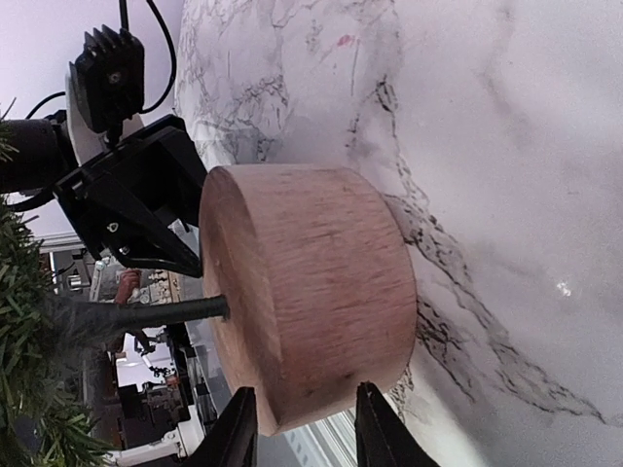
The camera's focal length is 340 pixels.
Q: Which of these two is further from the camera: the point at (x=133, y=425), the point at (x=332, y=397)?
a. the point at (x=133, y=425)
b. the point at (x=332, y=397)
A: a
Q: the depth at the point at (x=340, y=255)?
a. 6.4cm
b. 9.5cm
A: b
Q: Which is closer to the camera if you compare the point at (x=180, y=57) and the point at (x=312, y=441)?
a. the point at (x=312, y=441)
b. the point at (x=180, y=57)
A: a
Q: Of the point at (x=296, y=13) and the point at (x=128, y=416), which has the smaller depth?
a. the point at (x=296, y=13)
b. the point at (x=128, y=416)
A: a
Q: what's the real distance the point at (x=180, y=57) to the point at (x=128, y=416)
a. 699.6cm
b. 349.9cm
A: b
